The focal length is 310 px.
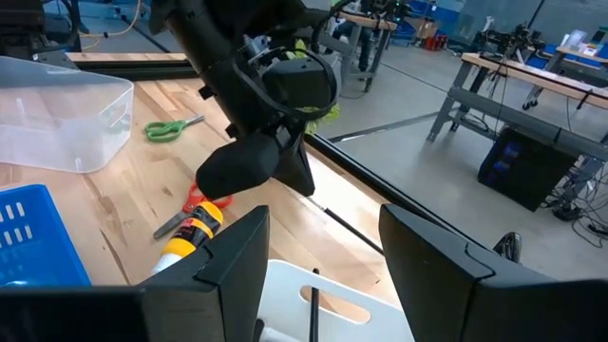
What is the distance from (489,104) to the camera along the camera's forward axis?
255.0cm

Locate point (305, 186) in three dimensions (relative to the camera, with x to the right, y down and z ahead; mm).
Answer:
(3, 19, 323)

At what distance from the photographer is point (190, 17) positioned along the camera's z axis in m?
0.23

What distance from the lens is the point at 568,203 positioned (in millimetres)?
2372

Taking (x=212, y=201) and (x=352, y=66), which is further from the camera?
(x=352, y=66)

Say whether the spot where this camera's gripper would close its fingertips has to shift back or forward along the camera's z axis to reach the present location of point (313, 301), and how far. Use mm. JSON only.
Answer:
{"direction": "forward", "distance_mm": 136}

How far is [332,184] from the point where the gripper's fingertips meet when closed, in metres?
0.39

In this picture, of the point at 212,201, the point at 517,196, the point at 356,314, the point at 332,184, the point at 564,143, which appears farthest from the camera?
the point at 517,196

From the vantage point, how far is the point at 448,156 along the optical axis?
9.318 feet

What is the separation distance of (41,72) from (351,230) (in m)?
0.50

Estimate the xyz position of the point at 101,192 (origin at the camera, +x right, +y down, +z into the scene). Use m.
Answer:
(-0.244, 0.029, 0.370)

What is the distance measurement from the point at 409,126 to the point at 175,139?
3048 mm

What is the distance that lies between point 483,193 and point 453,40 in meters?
3.22

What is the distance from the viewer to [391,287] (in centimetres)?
34.7

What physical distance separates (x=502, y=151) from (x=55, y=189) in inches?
107.97

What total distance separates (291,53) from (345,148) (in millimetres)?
2287

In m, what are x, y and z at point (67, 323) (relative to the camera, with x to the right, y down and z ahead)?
(-0.028, 0.018, 0.036)

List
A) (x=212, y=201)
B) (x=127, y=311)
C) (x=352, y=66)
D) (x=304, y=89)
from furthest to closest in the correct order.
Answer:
1. (x=352, y=66)
2. (x=212, y=201)
3. (x=304, y=89)
4. (x=127, y=311)

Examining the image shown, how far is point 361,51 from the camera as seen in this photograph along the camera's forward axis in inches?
138.56

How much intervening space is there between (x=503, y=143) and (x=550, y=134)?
0.29 metres

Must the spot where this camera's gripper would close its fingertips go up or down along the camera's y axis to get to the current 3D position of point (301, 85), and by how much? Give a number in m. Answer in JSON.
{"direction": "up", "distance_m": 0.088}

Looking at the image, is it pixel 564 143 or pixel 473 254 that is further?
pixel 564 143

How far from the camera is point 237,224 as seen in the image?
0.290 feet

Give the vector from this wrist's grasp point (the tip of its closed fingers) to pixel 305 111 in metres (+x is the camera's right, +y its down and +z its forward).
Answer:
(-0.008, -0.069, 0.167)

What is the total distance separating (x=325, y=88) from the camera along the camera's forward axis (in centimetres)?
25.8

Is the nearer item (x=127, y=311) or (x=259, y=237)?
(x=127, y=311)

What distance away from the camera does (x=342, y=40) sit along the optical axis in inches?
134.57
